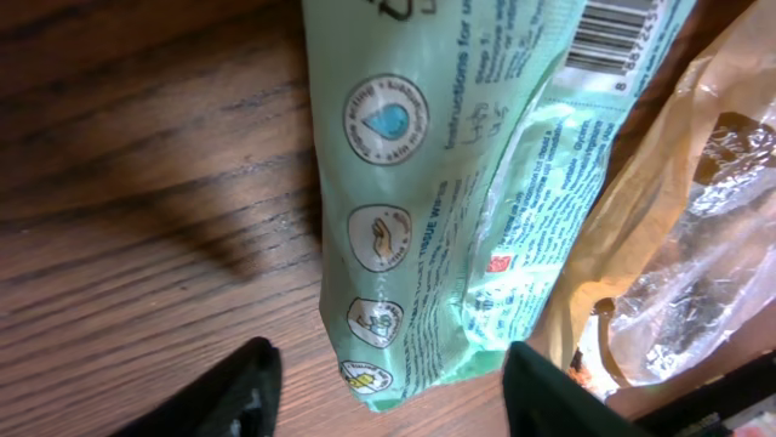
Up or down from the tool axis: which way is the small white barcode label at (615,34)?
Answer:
up
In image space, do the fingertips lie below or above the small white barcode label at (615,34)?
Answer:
Below.
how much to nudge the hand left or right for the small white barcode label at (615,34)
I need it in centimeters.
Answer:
right: 4.2
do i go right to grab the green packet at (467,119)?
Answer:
Yes.
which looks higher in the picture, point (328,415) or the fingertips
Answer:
The fingertips.
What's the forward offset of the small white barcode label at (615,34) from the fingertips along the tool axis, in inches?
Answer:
0.3
